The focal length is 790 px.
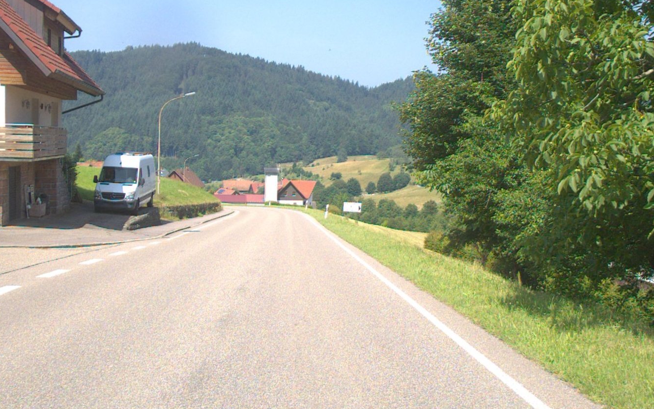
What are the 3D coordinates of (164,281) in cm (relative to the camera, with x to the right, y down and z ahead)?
(-286, 129, 1394)

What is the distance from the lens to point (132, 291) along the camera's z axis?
12428 mm

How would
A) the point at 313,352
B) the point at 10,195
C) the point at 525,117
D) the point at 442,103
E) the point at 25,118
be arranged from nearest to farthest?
the point at 313,352, the point at 525,117, the point at 442,103, the point at 10,195, the point at 25,118

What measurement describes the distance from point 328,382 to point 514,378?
1611mm

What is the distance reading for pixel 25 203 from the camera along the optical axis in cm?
3136

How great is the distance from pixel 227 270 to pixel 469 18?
11.4 meters

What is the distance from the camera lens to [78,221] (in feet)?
104

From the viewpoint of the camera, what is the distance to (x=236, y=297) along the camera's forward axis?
11.9 metres

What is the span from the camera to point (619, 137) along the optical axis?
305 inches

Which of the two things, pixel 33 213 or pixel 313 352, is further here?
pixel 33 213

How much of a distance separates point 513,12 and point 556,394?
5796 millimetres

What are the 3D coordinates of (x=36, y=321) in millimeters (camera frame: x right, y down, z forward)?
(-3494, 1344, 9445)

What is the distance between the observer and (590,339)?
8.59m

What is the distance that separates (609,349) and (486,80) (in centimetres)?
1519

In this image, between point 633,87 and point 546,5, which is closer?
point 546,5

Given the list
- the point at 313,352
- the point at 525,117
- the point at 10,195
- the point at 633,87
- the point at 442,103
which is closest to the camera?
the point at 313,352

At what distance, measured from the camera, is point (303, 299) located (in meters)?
11.9

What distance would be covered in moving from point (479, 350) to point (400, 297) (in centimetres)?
432

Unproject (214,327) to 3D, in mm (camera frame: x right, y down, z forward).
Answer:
(-1310, 1373, 9247)

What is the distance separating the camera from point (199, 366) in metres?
7.15

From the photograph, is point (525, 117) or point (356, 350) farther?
point (525, 117)

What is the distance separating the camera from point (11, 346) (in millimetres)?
7991

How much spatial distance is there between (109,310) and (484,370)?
537 centimetres
